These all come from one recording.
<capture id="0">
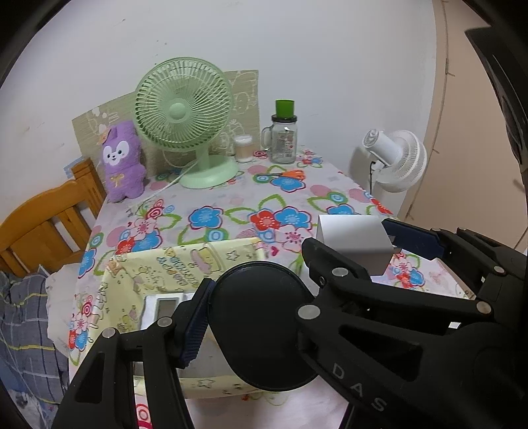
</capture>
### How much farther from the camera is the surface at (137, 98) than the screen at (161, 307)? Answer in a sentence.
My estimate is 2.0 inches.

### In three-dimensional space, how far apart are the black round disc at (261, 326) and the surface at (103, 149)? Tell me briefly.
About 24.0 inches.

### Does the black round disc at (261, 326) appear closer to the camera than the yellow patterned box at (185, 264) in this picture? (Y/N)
Y

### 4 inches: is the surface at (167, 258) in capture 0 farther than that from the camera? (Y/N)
Y

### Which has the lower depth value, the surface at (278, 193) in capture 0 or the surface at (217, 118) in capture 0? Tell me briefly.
Going with the surface at (217, 118) in capture 0.

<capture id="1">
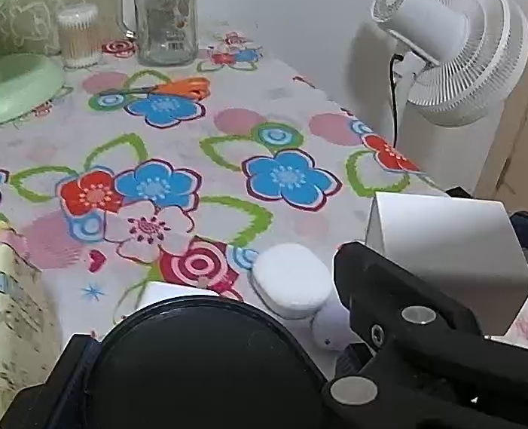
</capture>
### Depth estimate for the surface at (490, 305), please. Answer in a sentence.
I'd estimate 4.7 inches.

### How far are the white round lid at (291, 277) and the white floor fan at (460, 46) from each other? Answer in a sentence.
I'd say 24.4 inches.

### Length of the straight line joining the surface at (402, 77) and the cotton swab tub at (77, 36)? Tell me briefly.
Straight line: 20.9 inches.

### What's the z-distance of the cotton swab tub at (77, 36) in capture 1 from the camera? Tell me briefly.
20.9 inches, roughly.

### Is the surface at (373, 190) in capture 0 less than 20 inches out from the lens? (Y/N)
N

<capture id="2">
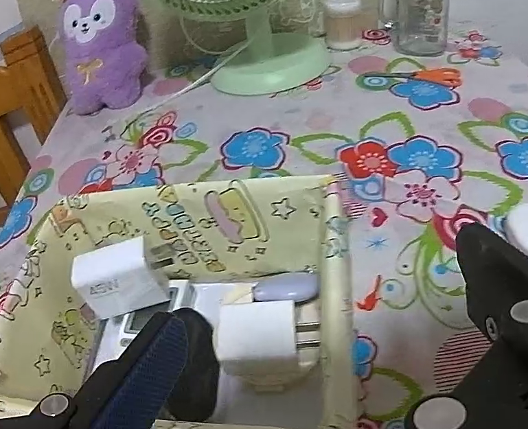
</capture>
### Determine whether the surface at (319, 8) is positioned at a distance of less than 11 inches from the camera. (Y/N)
N

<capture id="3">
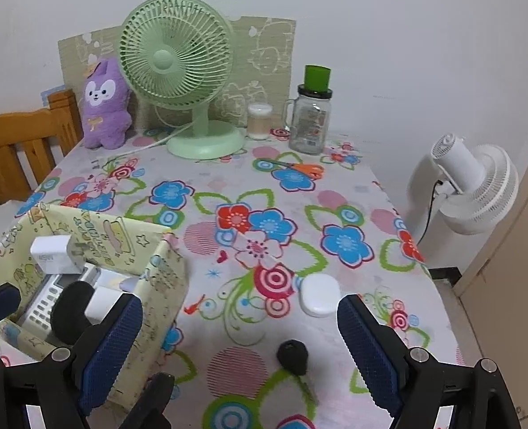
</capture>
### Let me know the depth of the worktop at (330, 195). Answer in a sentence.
Its depth is about 18.4 inches.

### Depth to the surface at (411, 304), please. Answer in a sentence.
It's about 11.9 inches away.

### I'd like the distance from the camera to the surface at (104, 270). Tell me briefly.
Maybe 11.2 inches.

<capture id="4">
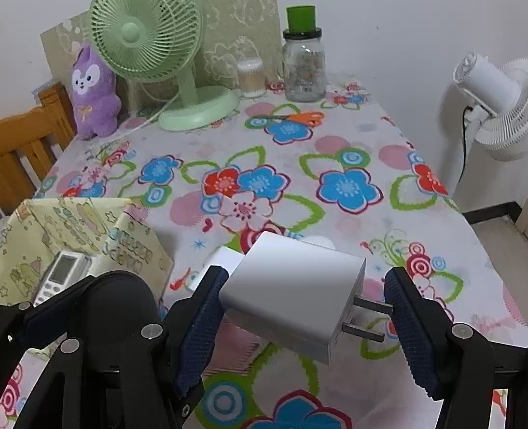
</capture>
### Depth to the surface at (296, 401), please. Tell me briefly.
Around 7.8 inches.

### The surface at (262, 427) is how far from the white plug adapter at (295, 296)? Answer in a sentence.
It comes to 6.4 inches.

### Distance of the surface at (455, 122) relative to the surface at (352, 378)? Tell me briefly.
Straight line: 32.8 inches.

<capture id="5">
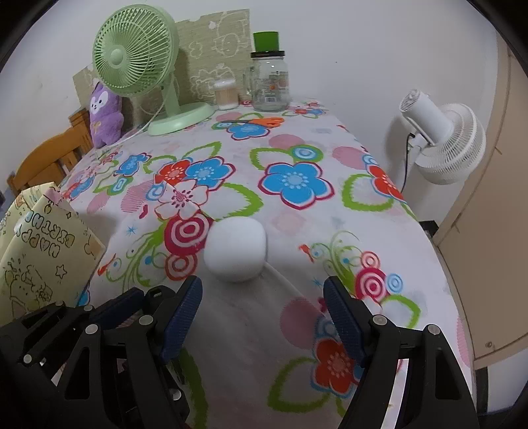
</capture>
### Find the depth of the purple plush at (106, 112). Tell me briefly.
Approximately 14.4 inches.

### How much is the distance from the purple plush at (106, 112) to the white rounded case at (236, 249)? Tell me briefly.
Best guess: 22.4 inches.

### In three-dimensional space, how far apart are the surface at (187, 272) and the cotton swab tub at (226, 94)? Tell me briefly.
~17.2 inches

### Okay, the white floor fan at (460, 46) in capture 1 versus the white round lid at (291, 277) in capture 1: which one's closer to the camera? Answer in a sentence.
It's the white round lid.

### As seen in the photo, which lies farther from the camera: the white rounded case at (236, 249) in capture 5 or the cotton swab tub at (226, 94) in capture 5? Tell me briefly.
The cotton swab tub, I'd say.

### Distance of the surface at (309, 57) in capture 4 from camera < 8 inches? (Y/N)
N

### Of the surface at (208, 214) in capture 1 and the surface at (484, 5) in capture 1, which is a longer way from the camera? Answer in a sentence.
The surface at (484, 5) in capture 1 is the more distant one.

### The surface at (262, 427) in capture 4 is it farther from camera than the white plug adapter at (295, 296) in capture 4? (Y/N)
Y

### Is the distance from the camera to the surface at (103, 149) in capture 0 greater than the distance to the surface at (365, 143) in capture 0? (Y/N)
N

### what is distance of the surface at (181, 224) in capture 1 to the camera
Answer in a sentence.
It's about 13.6 inches away.

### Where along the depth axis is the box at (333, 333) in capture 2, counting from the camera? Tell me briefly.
Approximately 6.7 inches.

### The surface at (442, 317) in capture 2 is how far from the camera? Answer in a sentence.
I'd say 10.3 inches.

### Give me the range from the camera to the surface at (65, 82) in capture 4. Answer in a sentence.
That's 23.0 inches.

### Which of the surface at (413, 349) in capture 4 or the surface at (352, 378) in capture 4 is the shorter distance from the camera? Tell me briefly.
The surface at (413, 349) in capture 4.

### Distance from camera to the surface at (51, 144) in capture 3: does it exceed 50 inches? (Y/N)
N

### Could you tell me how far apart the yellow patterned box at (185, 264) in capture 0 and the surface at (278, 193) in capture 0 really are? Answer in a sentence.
They're about 11.5 inches apart.

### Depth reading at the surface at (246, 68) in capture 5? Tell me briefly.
16.5 inches, roughly.

